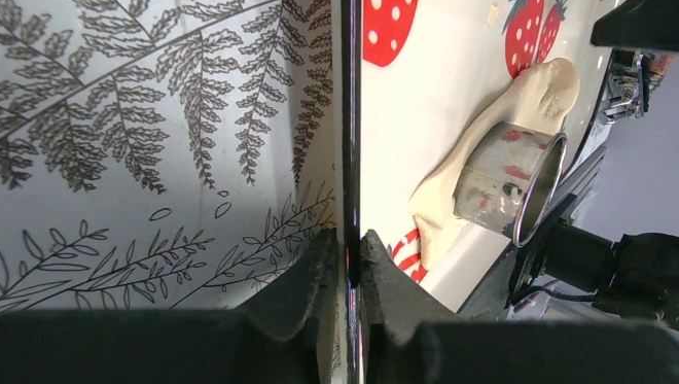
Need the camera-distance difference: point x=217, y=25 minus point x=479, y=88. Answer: Roughly -109 millimeters
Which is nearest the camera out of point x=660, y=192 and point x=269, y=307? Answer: Point x=269, y=307
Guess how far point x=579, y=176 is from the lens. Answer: Roughly 575 millimeters
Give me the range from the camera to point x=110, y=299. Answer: Roughly 95 millimeters
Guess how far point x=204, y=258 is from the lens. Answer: Roughly 112 millimeters
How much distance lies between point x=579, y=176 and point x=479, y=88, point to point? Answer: Roughly 454 millimeters
